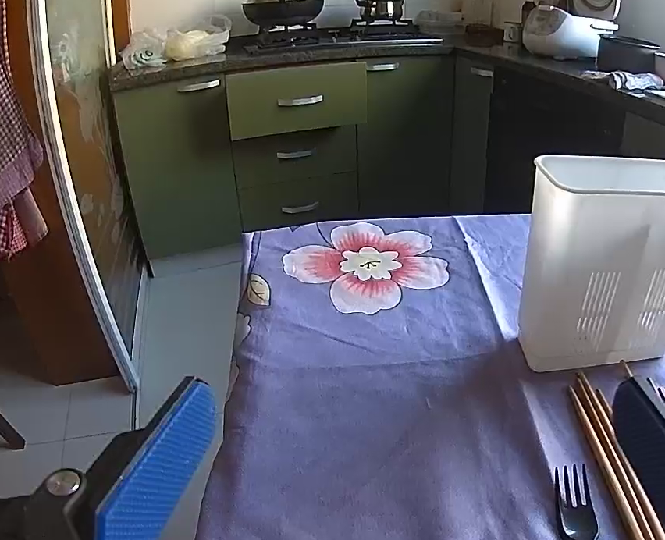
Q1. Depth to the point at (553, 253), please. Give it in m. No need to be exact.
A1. Its depth is about 0.28 m.

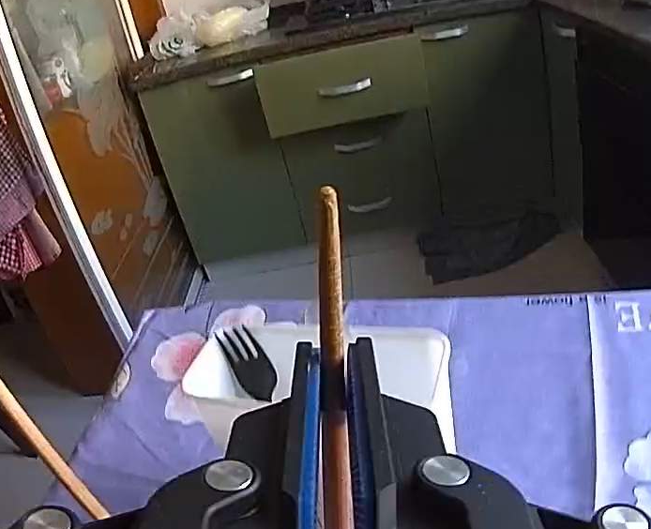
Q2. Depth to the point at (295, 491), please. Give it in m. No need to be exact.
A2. Its depth is about 0.08 m.

